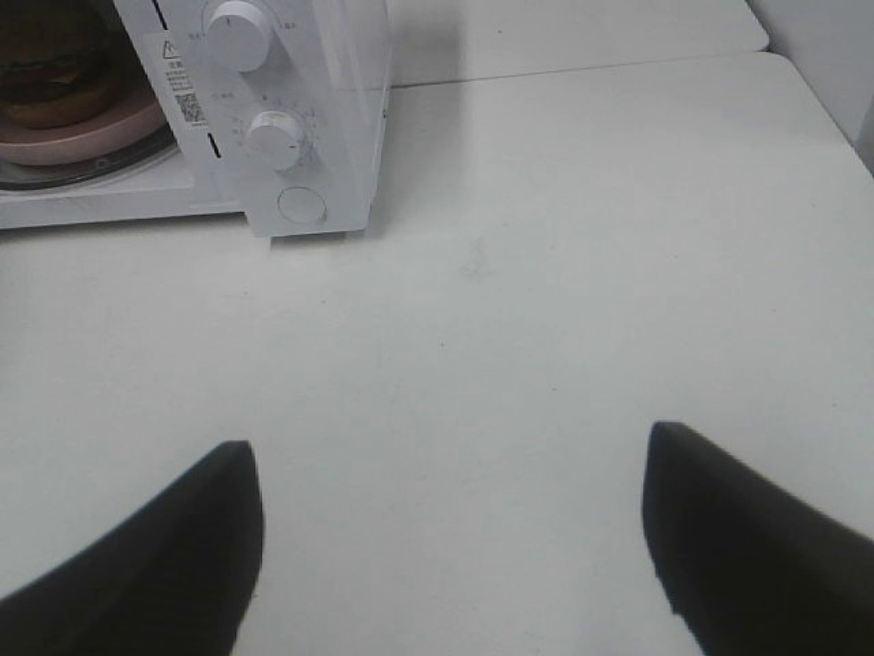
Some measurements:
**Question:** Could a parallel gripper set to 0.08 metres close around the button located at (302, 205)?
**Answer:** yes

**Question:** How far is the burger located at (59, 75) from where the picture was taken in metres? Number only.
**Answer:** 0.513

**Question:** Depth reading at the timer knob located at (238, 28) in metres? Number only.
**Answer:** 0.404

